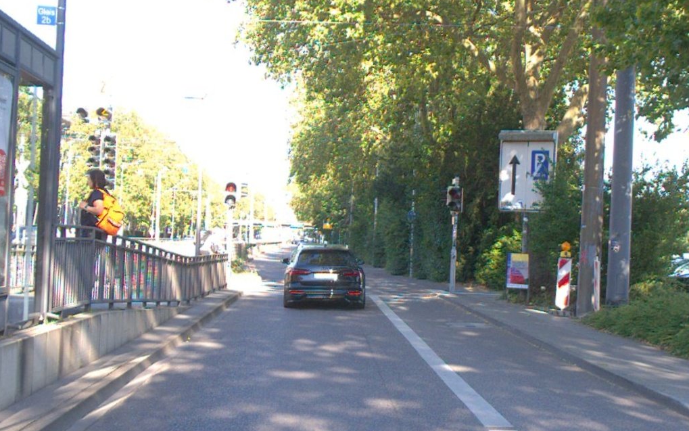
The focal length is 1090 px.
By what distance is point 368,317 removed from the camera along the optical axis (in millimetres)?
23373

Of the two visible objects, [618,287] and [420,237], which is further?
[420,237]

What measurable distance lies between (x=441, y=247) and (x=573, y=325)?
791 inches

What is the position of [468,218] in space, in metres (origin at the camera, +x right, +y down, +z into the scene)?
(4.76, 0.14, 41.92)

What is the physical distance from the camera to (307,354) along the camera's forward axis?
617 inches

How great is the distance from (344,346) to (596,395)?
5702 millimetres

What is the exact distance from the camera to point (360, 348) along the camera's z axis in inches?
654

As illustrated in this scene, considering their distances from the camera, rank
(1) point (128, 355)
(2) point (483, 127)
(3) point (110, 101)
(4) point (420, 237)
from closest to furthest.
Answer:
1. (1) point (128, 355)
2. (3) point (110, 101)
3. (2) point (483, 127)
4. (4) point (420, 237)

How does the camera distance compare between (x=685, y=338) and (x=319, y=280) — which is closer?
(x=685, y=338)

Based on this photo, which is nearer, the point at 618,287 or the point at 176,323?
the point at 176,323

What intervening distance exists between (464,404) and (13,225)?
4.67m

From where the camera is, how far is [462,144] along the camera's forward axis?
38.7 m

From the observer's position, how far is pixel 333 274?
2392 cm

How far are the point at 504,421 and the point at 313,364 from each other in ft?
16.0

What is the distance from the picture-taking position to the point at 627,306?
2161 centimetres

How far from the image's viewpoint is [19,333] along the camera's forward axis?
10.5m

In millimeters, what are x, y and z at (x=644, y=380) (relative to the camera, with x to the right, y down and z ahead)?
(3432, 1799, 12486)

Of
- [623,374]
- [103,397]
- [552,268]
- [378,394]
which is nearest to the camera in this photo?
[103,397]

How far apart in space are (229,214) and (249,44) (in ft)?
22.7

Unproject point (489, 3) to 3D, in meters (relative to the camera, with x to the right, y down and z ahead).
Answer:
(5.56, -7.73, 41.96)

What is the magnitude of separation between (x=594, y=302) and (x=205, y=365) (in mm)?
12463

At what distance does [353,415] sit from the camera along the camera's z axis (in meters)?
10.2

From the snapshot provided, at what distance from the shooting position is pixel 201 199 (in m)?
26.2
